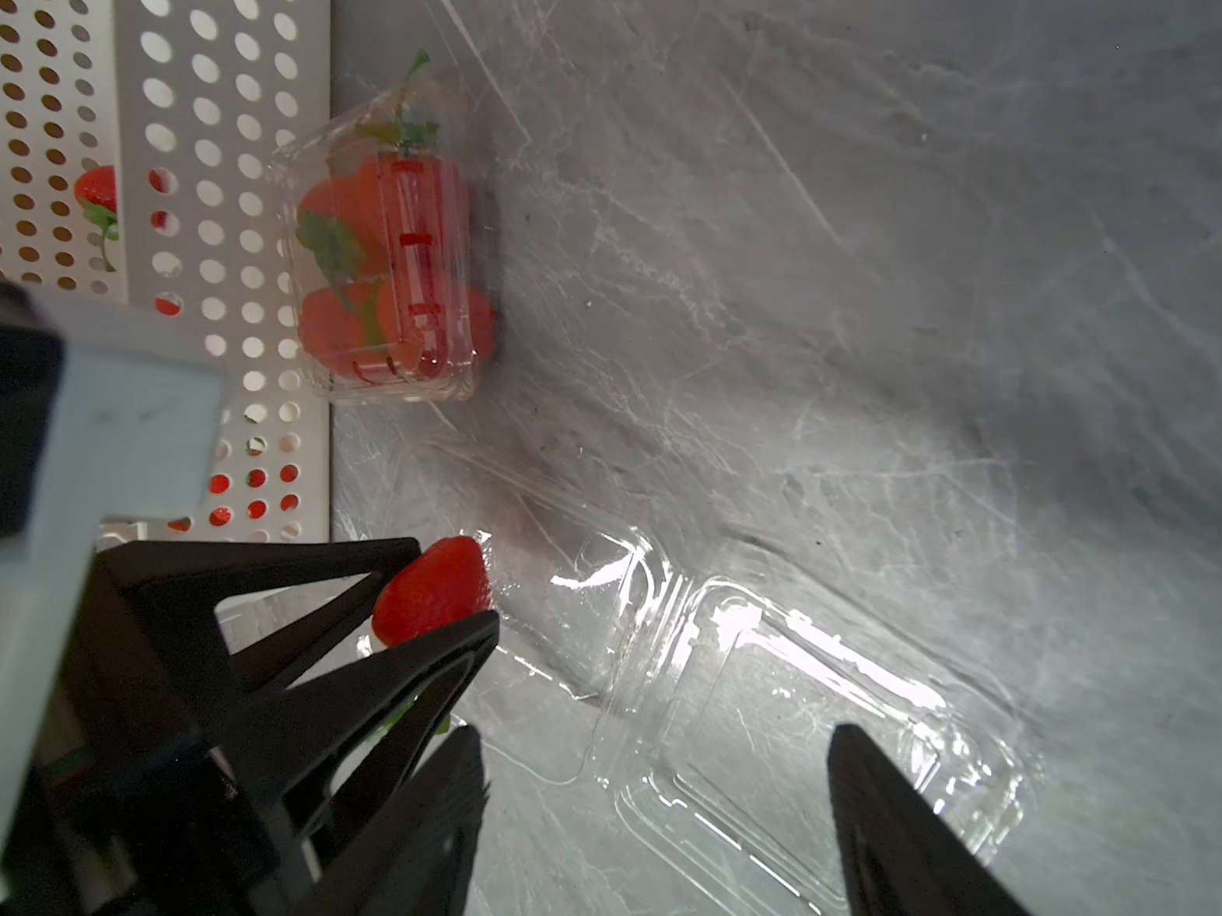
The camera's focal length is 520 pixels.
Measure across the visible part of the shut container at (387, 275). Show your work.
Physical size ≈ 8.7 cm
Opposite edges: (288, 239), (496, 222)
Apparent size = √((496 − 288)² + (239 − 222)²) = 209 px
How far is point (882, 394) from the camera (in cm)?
15.2
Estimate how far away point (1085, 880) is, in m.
0.141
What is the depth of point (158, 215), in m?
0.205
